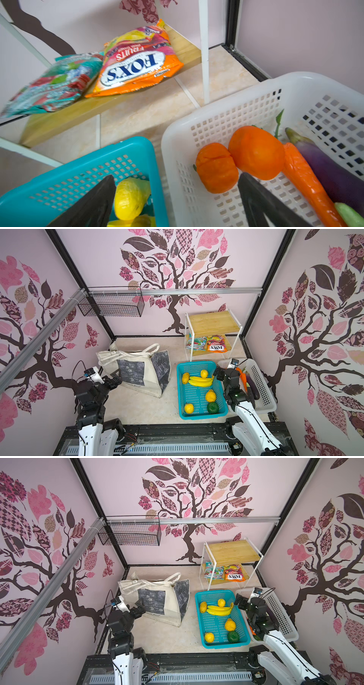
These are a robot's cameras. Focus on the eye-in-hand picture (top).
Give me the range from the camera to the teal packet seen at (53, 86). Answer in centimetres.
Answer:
about 18.6 cm
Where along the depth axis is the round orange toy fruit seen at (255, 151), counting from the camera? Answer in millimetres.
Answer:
about 177 mm
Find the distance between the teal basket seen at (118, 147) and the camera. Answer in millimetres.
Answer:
about 198 mm
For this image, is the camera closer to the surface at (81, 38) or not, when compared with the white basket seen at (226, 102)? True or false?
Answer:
false
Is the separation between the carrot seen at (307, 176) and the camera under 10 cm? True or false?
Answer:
false
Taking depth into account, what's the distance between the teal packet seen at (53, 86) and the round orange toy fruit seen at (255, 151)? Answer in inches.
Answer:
about 11.9 in
